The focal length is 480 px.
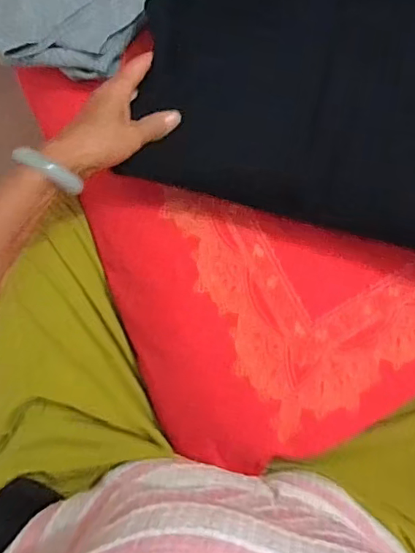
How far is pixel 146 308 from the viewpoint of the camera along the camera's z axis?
0.489m

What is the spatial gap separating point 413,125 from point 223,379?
303 millimetres

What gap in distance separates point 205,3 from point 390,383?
1.366 feet

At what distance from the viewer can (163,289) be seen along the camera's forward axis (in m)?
0.485

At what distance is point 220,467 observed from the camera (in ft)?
1.557

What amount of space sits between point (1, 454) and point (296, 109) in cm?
43.2

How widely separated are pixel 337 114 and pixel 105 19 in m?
0.270

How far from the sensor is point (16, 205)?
1.246 feet

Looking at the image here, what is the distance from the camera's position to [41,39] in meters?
0.491

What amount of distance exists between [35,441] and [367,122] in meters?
0.434

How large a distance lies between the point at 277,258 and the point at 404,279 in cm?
12.4

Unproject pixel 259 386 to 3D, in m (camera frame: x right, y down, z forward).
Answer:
(0.050, 0.092, 0.461)

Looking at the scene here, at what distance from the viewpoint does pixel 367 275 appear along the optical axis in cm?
45.9

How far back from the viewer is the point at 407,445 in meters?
0.482

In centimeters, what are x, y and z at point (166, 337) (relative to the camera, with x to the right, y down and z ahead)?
(-3.4, 5.0, 48.4)

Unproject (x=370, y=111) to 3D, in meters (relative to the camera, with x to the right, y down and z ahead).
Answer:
(0.166, -0.167, 0.444)

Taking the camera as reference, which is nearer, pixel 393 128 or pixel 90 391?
pixel 393 128

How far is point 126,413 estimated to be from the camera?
51.5cm

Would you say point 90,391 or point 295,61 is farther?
point 90,391

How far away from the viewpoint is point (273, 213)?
0.477 metres
